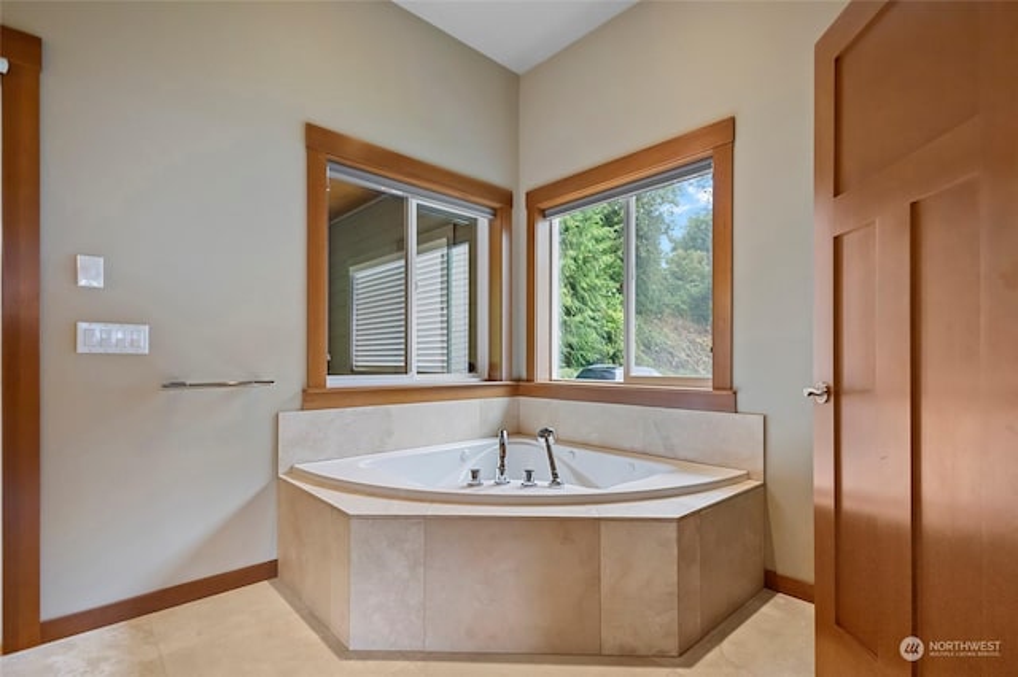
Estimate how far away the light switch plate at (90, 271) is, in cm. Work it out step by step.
Edges: (89, 254), (89, 288)
Actual size ≈ 12.0 cm
Size in pixels = 288 − 254 = 34 px
Focal length ≈ 480 px
Distance = focal length × actual size ÷ size in pixels = 480 × 12.0 ÷ 34 = 169.4 cm
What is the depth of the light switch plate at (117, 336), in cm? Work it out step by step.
Edges: (76, 337), (149, 339)
Actual size ≈ 27.0 cm
Size in pixels = √((149 − 76)² + (339 − 337)²) = 73 px
Distance = focal length × actual size ÷ size in pixels = 480 × 27.0 ÷ 73 = 177.5 cm
